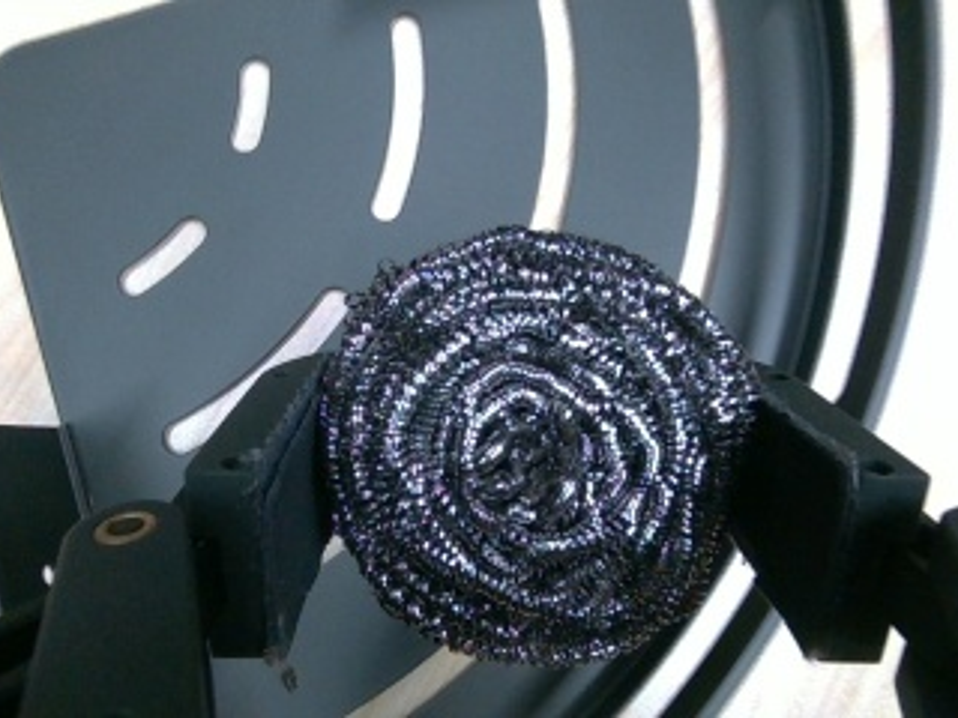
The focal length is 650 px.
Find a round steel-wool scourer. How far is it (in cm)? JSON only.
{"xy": [540, 387], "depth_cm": 7.9}
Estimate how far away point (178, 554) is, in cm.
6.2
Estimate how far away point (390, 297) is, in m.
0.08
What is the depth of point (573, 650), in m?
0.08
